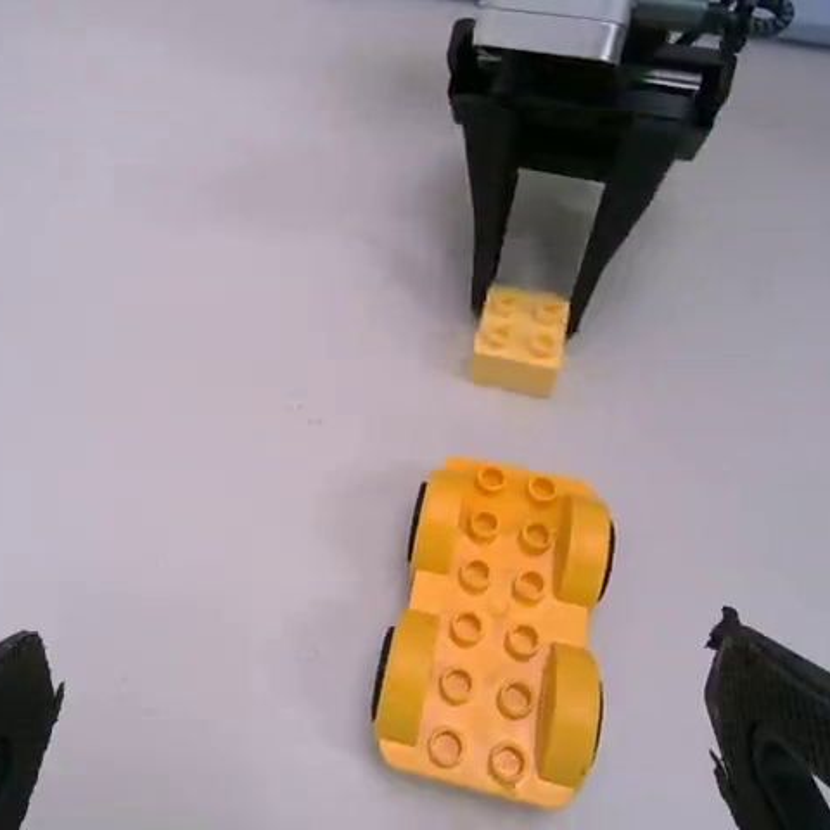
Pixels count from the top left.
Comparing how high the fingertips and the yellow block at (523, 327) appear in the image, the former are lower.
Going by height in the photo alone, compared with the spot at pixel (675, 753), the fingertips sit higher.
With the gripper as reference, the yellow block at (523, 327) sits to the right.
